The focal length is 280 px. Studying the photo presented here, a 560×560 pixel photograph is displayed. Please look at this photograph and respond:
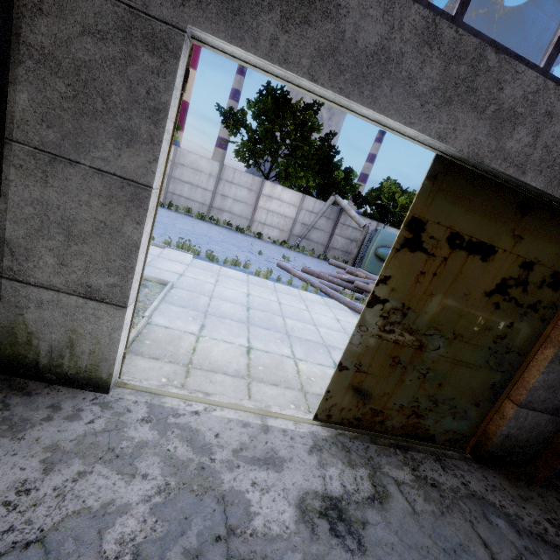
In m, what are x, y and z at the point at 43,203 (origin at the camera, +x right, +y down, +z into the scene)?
(-2.25, -0.73, 2.66)

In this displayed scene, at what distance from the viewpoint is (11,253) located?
9.07 feet

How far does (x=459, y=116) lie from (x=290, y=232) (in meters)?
17.3

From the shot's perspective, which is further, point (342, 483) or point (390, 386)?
point (390, 386)

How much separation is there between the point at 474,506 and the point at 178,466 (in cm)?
387

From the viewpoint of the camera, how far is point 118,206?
108 inches

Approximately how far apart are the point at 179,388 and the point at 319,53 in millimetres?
4260

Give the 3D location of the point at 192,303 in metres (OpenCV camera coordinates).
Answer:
(-2.07, 0.55, 6.64)

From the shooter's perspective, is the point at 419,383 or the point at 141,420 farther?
the point at 419,383

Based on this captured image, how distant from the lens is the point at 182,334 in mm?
5277

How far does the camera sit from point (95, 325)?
3.09 m

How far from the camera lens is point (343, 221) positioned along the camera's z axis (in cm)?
1997

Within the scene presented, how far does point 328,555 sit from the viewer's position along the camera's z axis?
2584 mm

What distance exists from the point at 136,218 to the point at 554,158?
4.50m

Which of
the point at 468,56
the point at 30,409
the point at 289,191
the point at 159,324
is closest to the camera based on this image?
the point at 468,56

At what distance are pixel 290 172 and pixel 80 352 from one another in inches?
811

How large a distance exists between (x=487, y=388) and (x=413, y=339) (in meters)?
1.66

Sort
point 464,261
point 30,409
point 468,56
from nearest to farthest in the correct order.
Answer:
point 468,56
point 30,409
point 464,261

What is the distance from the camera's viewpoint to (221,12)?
236 centimetres

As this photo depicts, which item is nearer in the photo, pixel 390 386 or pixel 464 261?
pixel 464 261

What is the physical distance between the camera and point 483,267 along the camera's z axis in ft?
12.0

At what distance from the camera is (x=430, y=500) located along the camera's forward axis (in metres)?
3.55

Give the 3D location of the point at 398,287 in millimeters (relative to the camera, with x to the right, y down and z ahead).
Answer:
(1526, 96, 3604)
